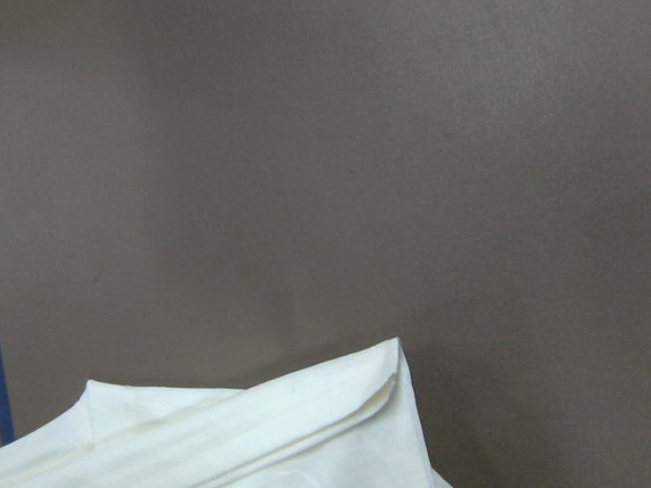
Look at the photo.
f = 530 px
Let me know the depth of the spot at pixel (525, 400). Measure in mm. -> Roughly 225 millimetres.
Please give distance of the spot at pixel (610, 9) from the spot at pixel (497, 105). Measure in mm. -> Roughly 62 millimetres.
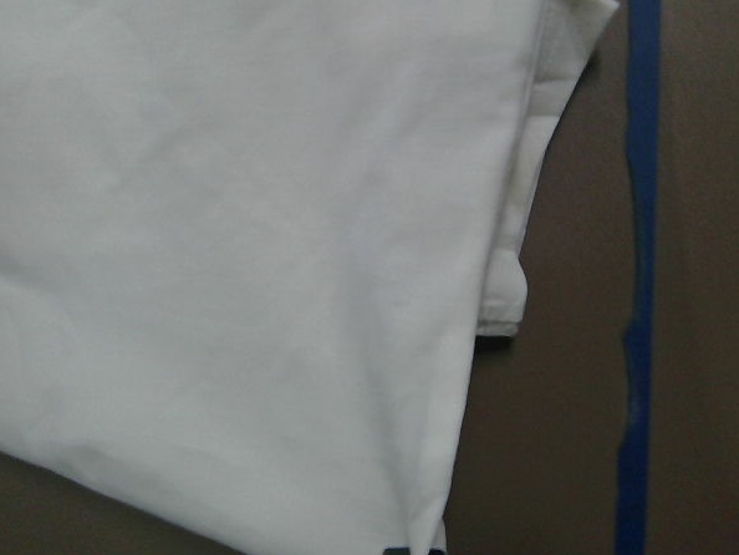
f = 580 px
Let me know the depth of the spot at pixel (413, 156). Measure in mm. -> Roughly 199 millimetres.
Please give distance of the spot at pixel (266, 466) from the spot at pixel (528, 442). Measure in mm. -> Roughly 90 millimetres.
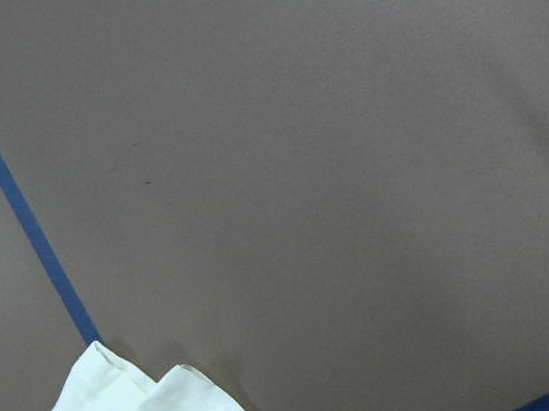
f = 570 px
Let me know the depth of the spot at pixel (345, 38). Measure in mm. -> Roughly 266 millimetres.
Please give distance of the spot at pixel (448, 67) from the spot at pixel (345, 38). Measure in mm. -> Roughly 50 millimetres.
